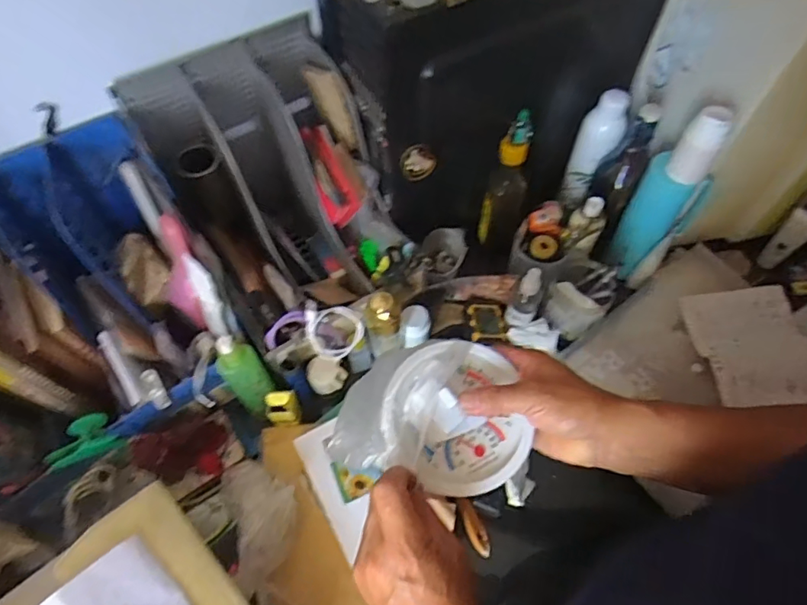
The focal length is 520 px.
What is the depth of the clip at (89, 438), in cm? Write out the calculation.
Edges: (47, 467), (118, 435)
Real span ≈ 8.6 cm
Apparent span = √((118 - 47)² + (467 - 435)²) = 78 px
Distance = focal length × real span / apparent span = 520 × 8.6 / 78 = 57.3 cm
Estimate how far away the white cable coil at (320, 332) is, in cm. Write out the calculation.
Edges: (305, 332), (364, 332)
Real span ≈ 7.5 cm
Apparent span = 364 - 305 = 59 px
Distance = focal length × real span / apparent span = 520 × 7.5 / 59 = 66.1 cm
